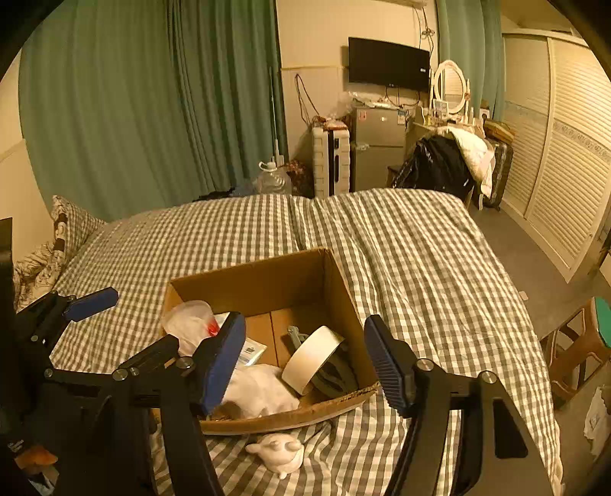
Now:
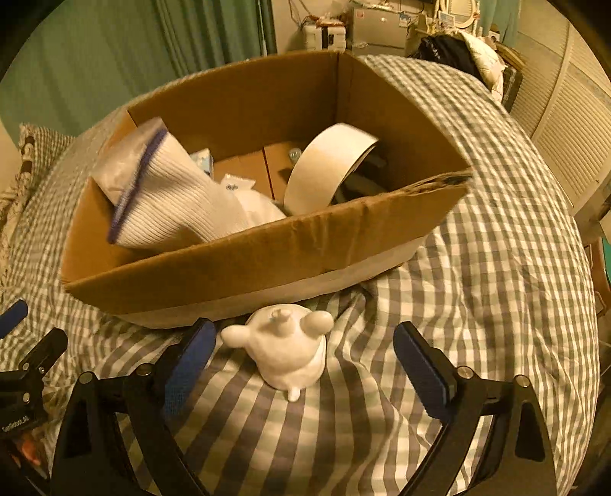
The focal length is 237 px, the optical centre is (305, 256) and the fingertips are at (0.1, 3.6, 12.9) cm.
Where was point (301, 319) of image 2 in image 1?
[285, 444]
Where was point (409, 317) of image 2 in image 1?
[357, 439]
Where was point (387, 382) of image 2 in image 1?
[341, 473]
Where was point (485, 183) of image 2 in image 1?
[442, 330]
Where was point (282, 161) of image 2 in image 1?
[283, 329]
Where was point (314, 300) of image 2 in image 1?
[298, 428]
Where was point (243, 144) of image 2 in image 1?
[255, 309]
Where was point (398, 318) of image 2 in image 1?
[349, 439]
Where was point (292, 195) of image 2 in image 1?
[287, 376]
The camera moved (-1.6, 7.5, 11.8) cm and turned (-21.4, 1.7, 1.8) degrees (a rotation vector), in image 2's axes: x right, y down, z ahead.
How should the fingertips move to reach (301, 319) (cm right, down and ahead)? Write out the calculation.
In image 1: (285, 444)
Lens distortion: too large to triangulate
Depth ≈ 11.3 cm
Right of the camera = (x - centre x) * depth / focal length = (301 - 305) * 11.3 / 237 = -0.2 cm
Down from the camera = (y - centre y) * depth / focal length = (319 - 256) * 11.3 / 237 = 3.0 cm
Offset = (right, down, depth) - fingertips = (-0.2, 3.0, 11.3) - (0.1, 3.6, 12.9) = (-0.3, -0.6, -1.6) cm
If I closed now, would that point be between the fingertips? yes
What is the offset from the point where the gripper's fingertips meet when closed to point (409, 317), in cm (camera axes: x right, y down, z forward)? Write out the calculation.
In image 1: (357, 439)
Lens distortion: too large to triangulate
Depth ≈ 15.2 cm
Right of the camera ≈ 7.4 cm
Down from the camera ≈ 4.4 cm
Offset = (right, down, depth) - fingertips = (7.4, 4.4, 15.2) - (0.1, 3.6, 12.9) = (7.3, 0.8, 2.3) cm
If I closed now, would that point be between the fingertips? no
